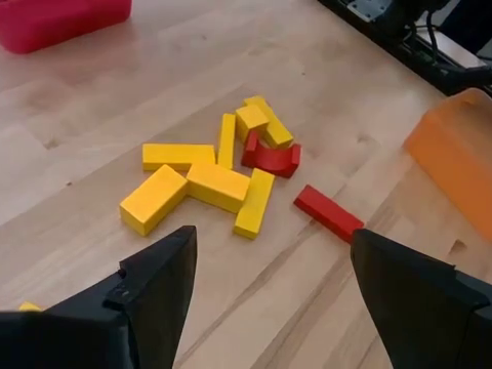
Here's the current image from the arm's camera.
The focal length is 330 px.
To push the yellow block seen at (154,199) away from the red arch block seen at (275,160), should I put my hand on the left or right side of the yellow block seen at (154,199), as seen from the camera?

right

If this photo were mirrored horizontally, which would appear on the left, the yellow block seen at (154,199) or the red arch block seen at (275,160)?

the red arch block

